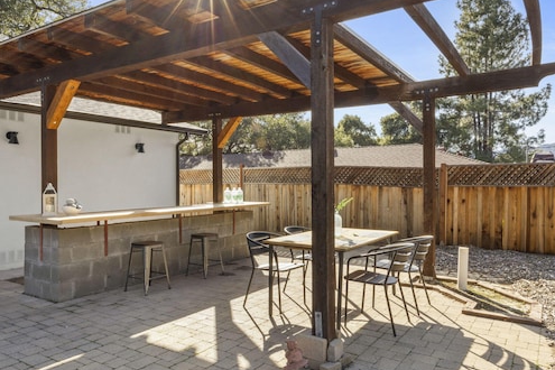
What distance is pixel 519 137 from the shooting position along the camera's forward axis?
63.4 ft

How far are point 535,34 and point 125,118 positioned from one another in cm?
696

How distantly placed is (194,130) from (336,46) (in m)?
5.83

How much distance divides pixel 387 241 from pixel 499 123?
14480 millimetres

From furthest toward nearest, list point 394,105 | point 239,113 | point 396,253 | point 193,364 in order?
1. point 239,113
2. point 394,105
3. point 396,253
4. point 193,364

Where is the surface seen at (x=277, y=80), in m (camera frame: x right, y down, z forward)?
(0.00, -1.55, 5.86)

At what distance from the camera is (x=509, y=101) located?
18825 millimetres

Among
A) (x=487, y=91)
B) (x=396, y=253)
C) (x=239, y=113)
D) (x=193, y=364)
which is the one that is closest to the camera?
(x=193, y=364)

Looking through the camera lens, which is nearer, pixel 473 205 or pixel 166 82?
pixel 166 82

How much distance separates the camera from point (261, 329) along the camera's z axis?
3.75 metres

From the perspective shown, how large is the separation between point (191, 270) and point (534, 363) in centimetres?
465

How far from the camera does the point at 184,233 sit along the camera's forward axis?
619 cm

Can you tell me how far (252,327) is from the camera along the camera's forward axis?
3.78 metres

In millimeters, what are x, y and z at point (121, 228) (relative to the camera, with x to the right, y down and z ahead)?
(-2090, 577, 5268)

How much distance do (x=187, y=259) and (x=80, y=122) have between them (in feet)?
11.2

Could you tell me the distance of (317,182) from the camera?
294 cm

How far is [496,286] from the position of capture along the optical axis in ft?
16.9

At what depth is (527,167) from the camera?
712cm

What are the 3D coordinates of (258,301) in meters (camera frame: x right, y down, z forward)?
(-0.23, 1.37, 4.68)

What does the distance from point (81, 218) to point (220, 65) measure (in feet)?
8.27

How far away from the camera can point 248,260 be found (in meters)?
7.23

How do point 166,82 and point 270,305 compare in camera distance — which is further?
point 166,82
